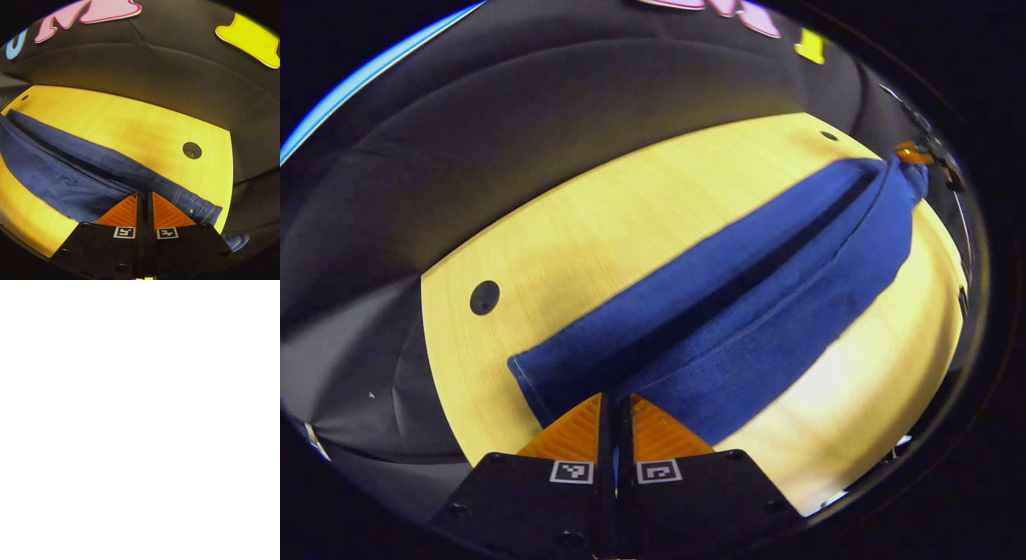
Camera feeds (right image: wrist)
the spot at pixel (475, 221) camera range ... 291 mm
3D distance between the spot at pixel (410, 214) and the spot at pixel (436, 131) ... 135 mm
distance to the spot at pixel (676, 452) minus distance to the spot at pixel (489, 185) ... -173 mm
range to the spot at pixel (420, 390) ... 288 mm
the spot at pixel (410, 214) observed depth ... 187 mm
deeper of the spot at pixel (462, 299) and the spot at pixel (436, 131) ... the spot at pixel (462, 299)
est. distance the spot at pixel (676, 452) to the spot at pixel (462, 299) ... 358 mm
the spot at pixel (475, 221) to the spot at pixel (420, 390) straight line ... 420 mm
